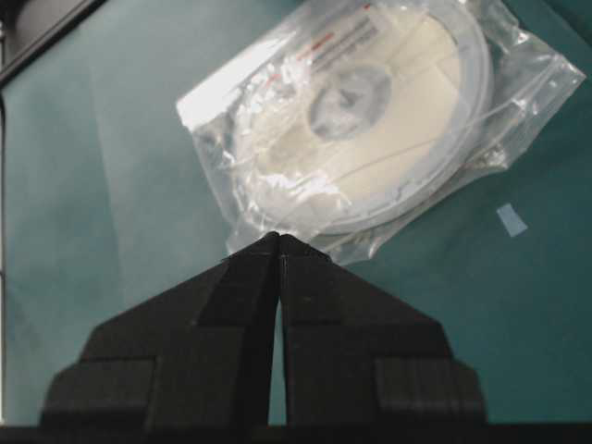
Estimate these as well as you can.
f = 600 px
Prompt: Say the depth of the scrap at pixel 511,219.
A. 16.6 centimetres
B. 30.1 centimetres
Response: B

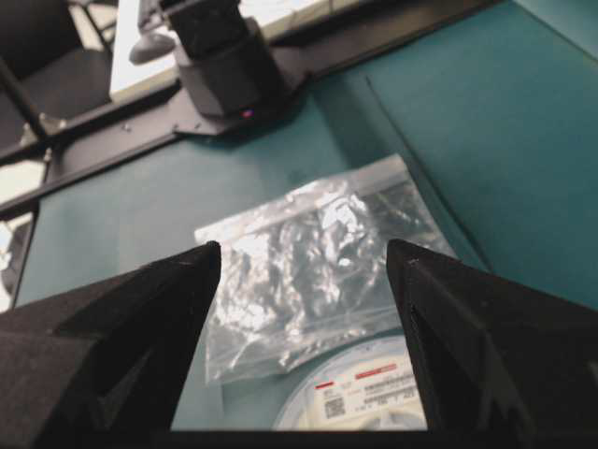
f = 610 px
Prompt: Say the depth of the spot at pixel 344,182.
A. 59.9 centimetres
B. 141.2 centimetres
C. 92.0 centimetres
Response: A

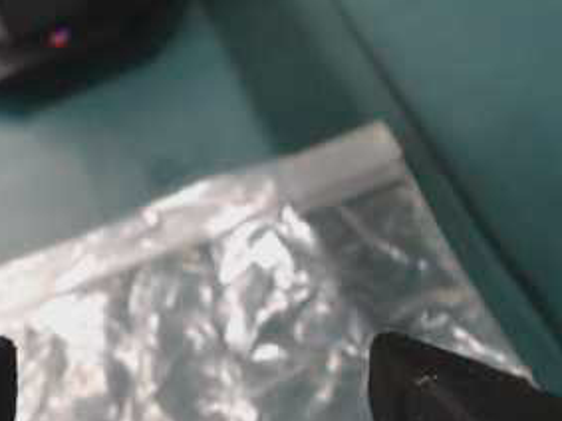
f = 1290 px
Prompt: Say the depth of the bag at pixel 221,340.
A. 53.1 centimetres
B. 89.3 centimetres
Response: A

